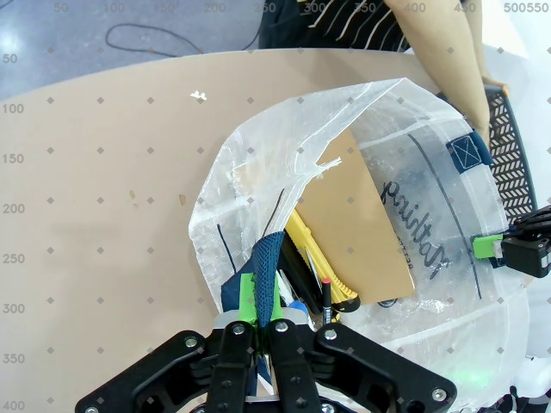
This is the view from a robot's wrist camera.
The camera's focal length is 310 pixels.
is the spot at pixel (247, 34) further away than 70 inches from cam no
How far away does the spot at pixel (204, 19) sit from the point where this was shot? 51.9 inches
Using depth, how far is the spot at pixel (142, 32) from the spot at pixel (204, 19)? 12.7 inches
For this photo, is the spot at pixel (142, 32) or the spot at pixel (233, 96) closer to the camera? the spot at pixel (233, 96)
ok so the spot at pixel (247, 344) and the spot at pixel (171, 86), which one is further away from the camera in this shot the spot at pixel (171, 86)
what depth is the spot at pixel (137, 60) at 47.0 inches
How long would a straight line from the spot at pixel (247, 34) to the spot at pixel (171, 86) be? 50.8 inches
